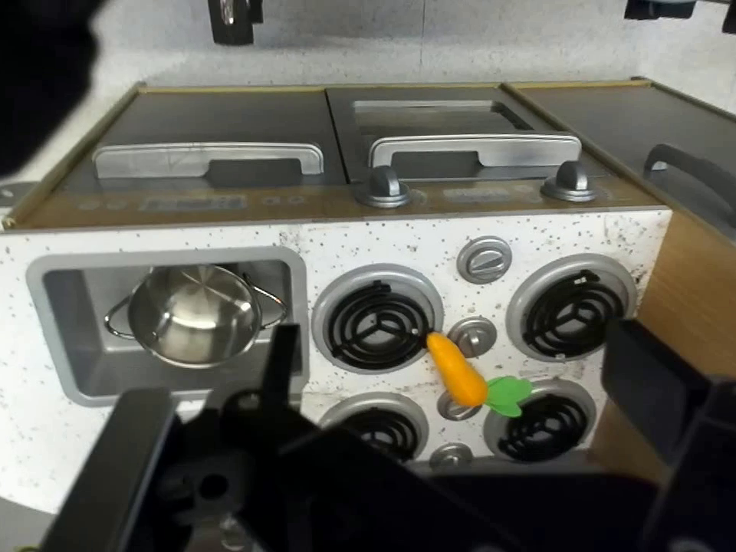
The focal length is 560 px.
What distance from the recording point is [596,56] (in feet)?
3.227

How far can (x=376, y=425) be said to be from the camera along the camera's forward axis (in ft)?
2.098

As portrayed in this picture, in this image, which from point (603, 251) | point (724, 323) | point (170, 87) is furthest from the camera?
point (170, 87)

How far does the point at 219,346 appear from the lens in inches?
23.34

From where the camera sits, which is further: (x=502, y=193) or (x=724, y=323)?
(x=502, y=193)

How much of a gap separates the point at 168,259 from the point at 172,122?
31.1cm

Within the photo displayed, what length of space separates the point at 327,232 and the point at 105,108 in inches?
24.51

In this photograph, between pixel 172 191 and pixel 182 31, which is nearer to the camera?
pixel 172 191

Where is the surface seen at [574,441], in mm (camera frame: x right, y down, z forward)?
(244, 197, 670)

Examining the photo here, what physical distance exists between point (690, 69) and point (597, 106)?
1.021 ft

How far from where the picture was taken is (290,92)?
0.906 meters

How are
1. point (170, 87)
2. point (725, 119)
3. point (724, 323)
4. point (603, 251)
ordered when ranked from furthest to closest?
point (170, 87)
point (725, 119)
point (603, 251)
point (724, 323)

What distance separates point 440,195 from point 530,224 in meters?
0.090

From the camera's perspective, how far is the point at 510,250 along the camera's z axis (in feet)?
1.734

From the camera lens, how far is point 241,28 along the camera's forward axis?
0.795 feet

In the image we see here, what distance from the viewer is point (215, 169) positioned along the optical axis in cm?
59.3

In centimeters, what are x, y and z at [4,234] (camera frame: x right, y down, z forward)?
(-31.6, -3.6, 48.5)

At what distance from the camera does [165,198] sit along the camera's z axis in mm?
540

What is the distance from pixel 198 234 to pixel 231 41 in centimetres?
27.8

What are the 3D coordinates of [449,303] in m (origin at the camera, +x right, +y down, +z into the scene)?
(0.081, 0.027, 0.558)

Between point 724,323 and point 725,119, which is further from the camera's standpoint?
point 725,119

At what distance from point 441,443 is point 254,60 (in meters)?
0.665

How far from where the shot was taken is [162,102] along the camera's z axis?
32.70 inches
